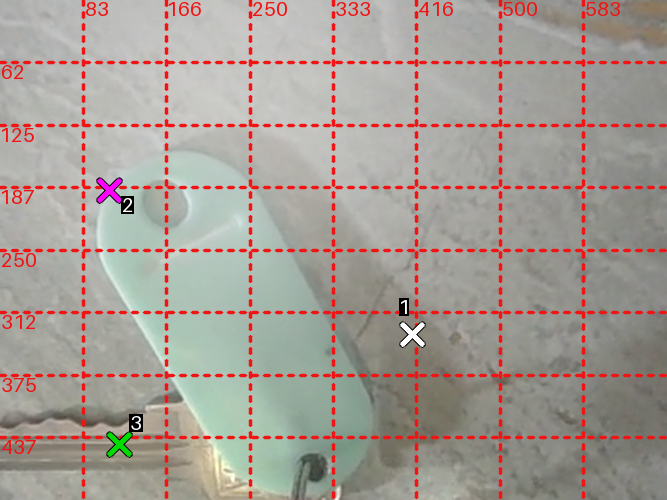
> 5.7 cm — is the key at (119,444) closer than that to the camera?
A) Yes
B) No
B
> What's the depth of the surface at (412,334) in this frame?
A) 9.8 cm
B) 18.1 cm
A
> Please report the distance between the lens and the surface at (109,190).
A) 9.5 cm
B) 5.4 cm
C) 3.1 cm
A
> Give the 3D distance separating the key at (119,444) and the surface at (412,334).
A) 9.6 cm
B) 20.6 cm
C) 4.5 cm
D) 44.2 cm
C
